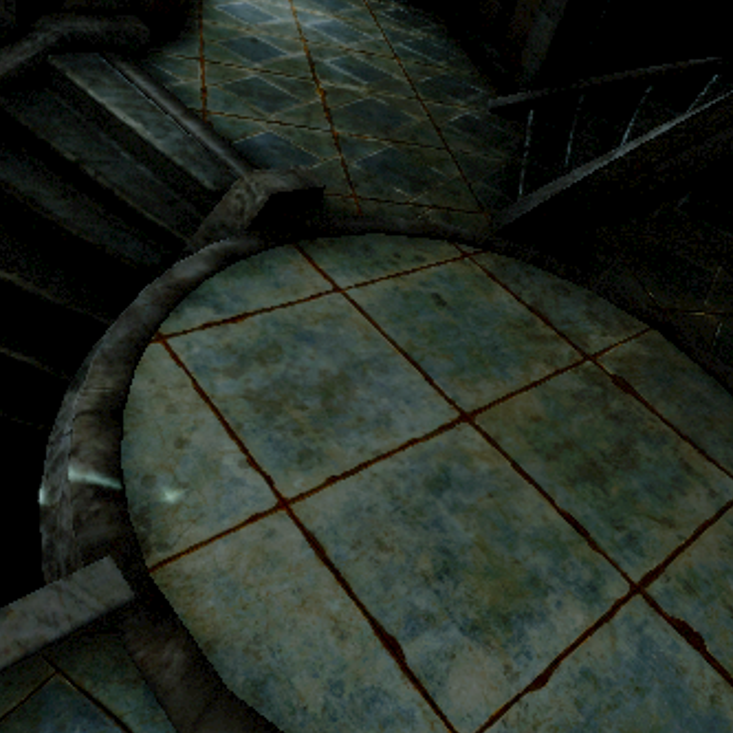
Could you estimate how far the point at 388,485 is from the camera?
288 centimetres

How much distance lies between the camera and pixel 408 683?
7.59 ft

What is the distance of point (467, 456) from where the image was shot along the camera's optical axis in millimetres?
3104

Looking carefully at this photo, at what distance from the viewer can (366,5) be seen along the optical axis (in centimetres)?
789

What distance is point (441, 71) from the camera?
22.4 ft

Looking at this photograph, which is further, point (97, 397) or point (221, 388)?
point (221, 388)

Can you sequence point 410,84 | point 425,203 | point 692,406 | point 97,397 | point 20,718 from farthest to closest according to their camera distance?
point 410,84 → point 425,203 → point 692,406 → point 97,397 → point 20,718

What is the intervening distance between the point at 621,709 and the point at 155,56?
17.4ft

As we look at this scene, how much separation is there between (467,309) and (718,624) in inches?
76.9

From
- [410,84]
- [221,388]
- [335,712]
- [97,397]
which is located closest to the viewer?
[335,712]

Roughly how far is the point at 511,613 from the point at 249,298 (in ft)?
6.30

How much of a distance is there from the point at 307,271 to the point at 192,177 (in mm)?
1031

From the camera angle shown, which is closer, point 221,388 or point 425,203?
point 221,388

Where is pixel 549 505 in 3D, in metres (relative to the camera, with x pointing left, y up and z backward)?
(-0.79, -0.58, -3.01)

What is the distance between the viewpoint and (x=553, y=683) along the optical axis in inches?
95.6

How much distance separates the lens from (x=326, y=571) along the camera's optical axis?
8.33ft

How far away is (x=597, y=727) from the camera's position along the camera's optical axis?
7.72ft

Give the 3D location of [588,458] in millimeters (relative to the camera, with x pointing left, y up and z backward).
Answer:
(-1047, -424, -3276)

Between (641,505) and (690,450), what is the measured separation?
0.57 metres

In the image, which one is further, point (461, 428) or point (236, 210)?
point (236, 210)

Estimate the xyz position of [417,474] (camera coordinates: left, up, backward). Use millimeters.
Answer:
(-219, -443, -2963)

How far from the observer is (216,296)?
3497 millimetres

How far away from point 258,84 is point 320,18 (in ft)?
7.03
